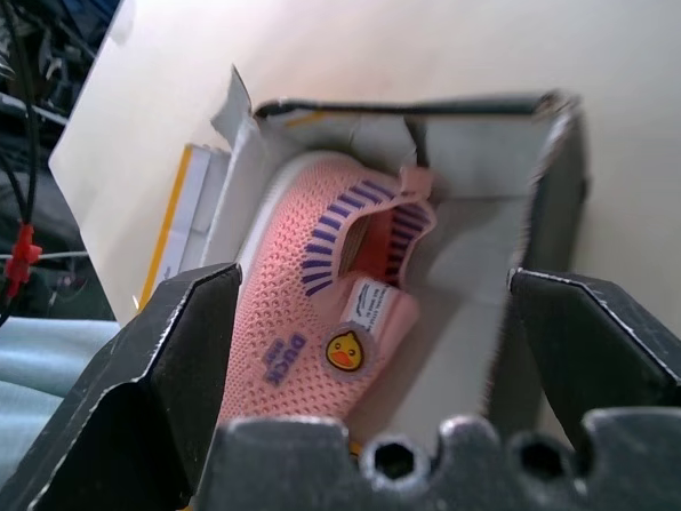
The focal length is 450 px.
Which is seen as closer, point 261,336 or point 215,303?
point 215,303

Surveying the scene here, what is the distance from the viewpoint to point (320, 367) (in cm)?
16.2

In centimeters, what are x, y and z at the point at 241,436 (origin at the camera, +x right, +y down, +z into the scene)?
(-1.2, 2.1, 5.3)

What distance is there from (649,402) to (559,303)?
23mm

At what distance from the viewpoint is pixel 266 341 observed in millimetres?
161

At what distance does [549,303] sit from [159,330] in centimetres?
6.8

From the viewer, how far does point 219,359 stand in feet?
0.278

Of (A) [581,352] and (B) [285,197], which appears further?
(B) [285,197]

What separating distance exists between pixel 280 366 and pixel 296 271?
34mm

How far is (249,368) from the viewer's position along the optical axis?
0.160m

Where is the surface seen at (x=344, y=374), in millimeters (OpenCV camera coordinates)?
(1, 42, 161)

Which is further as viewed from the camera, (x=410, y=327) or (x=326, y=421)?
(x=410, y=327)

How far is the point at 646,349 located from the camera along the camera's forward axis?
0.062 meters

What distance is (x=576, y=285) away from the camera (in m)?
0.077

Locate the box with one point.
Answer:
(463,258)

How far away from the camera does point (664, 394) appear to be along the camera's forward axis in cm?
5.9

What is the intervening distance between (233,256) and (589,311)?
5.88 inches

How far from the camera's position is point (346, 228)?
163mm
